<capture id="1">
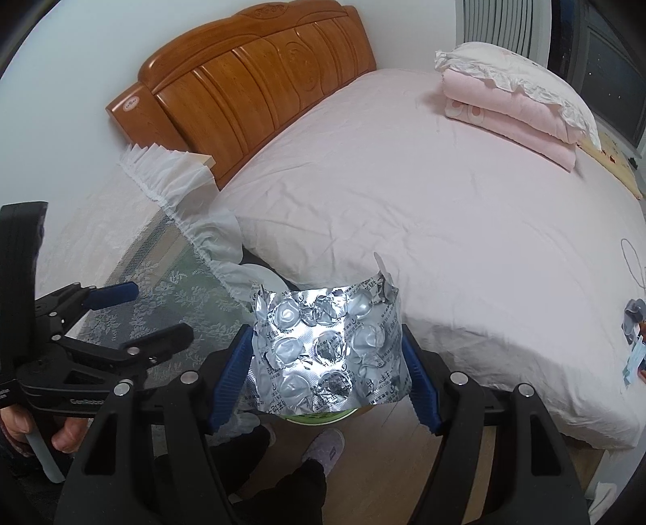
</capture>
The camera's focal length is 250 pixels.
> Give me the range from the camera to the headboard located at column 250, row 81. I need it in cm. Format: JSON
{"answer_cm": 69.9}
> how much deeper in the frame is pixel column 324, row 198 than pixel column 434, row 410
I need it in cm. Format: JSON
{"answer_cm": 62.0}
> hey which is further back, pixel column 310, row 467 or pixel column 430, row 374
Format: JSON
{"answer": "pixel column 310, row 467"}
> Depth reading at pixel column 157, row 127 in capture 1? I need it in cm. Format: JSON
{"answer_cm": 55.4}
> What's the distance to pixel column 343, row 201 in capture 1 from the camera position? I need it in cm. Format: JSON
{"answer_cm": 66.6}
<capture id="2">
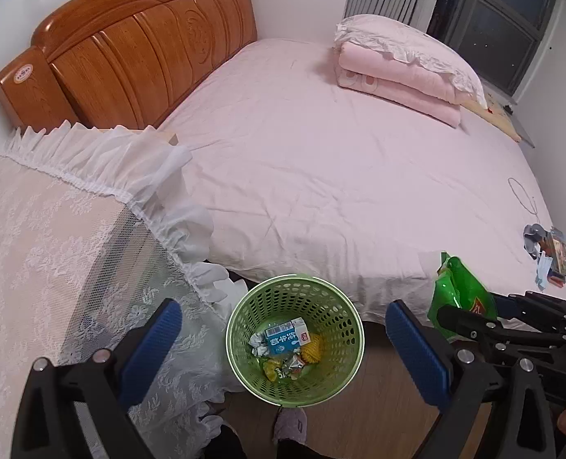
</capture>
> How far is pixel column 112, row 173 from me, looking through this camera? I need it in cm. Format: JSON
{"answer_cm": 23.9}
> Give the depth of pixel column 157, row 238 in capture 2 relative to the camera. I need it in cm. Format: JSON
{"answer_cm": 27.3}
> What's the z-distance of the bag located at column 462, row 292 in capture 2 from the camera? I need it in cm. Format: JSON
{"answer_cm": 16.4}
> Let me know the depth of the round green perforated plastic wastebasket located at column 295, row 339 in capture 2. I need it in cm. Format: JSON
{"answer_cm": 59.7}
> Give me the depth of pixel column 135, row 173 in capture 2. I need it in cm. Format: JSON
{"answer_cm": 24.2}
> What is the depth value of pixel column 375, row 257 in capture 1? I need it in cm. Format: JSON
{"answer_cm": 55.5}
